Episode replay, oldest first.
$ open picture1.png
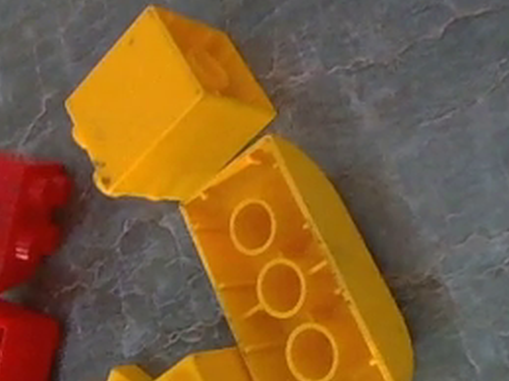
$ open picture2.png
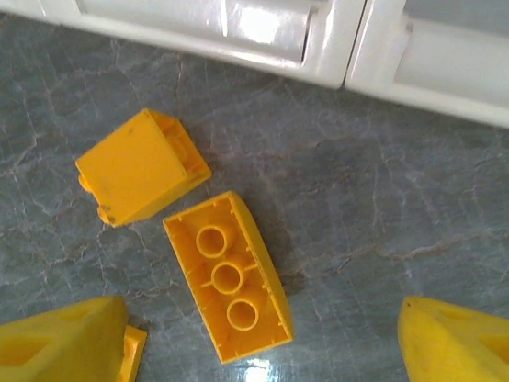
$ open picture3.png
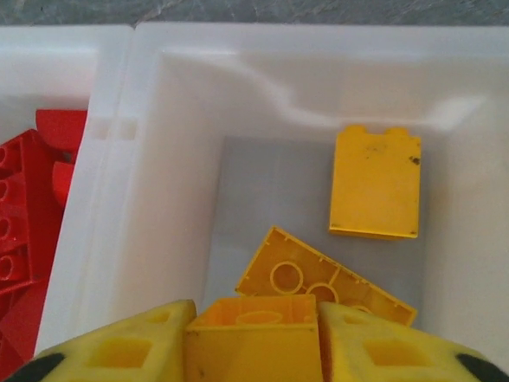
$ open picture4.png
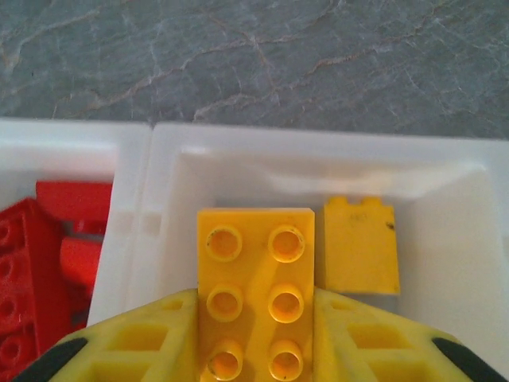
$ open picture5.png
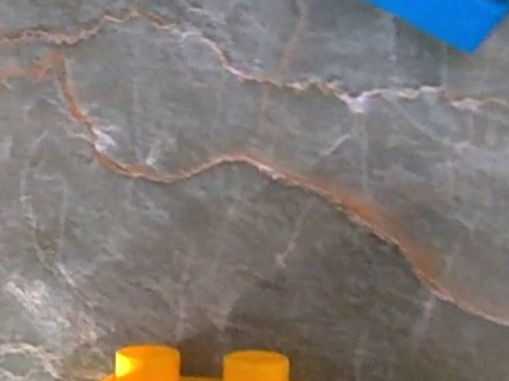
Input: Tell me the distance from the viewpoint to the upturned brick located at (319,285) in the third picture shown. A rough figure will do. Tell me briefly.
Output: Somewhere near 5 inches.
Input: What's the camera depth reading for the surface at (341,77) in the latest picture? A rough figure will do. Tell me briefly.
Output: Close to 4 inches.
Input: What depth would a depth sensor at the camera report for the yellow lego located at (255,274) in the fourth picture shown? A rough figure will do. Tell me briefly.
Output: About 3 inches from the camera.
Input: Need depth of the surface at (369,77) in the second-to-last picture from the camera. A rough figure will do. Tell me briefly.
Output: Looks like 8 inches.
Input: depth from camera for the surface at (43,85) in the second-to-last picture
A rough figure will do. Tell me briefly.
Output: Depth: 8 inches.
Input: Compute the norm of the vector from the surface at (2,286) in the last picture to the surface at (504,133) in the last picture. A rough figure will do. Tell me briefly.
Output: Around 3 inches, point to point.
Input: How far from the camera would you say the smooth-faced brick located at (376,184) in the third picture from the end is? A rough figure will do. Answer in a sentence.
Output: It's about 5 inches away.
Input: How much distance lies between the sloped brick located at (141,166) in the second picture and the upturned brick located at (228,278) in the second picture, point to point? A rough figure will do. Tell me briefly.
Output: About 2 inches.
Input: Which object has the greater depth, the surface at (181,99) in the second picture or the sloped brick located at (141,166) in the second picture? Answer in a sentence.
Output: That would be the surface at (181,99) in the second picture.
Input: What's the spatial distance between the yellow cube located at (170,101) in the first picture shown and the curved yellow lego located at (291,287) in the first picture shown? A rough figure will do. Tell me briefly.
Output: 2 inches
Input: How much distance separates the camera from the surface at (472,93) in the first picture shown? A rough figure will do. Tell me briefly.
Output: 7 inches or so.
